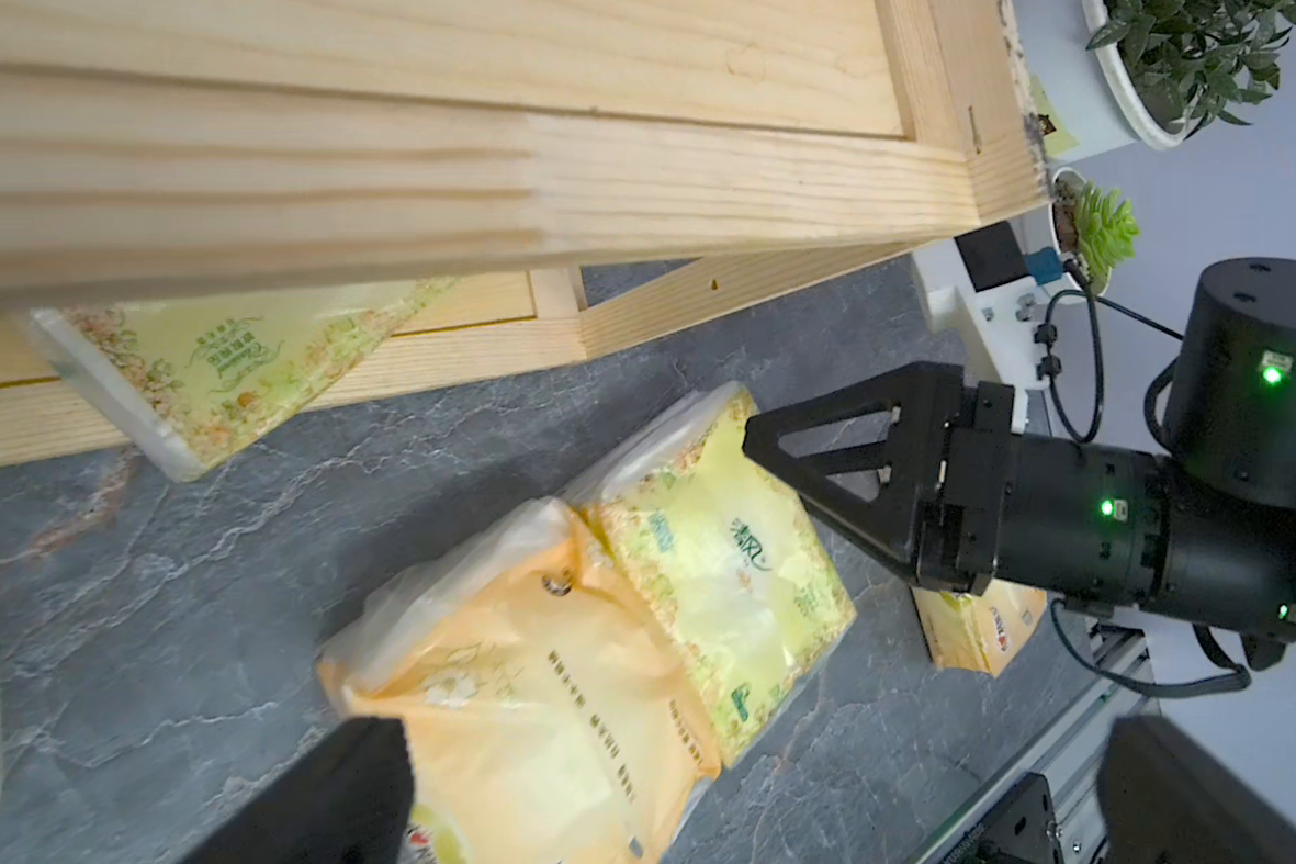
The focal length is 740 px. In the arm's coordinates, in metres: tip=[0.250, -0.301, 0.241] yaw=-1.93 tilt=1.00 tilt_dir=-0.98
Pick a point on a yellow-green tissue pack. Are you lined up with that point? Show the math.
Yellow-green tissue pack: at (201, 370)
Going straight down, the gripper lands at: (304, 641)
Offset right in the image ≈ -0.049 m
Offset up in the image ≈ 0.070 m
Image right, in the arm's axes = (cos(yaw), sin(yaw)) = (cos(-1.93), sin(-1.93)) = (-0.352, -0.936)
Image up, in the arm's axes = (-sin(yaw), cos(yaw)) = (0.936, -0.352)
Move = offset right × image right + offset up × image up = -0.049 × (-0.352, -0.936) + 0.070 × (0.936, -0.352) = (0.083, 0.021) m
Goal = tip + move = (0.250, -0.301) + (0.083, 0.021) = (0.333, -0.280) m
Distance to move = √(0.083² + 0.021²) = 0.086 m
Lined up (within 0.02 m)? 0.086 ≥ 0.02, so no
